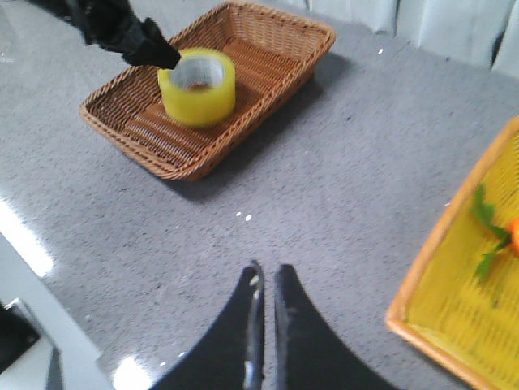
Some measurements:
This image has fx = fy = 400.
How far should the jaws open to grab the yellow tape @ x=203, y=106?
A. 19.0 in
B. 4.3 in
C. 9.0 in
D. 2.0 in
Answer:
B.
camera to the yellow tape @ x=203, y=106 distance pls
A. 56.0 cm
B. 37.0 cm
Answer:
A.
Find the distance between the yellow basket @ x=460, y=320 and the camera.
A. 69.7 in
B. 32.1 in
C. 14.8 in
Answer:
C.
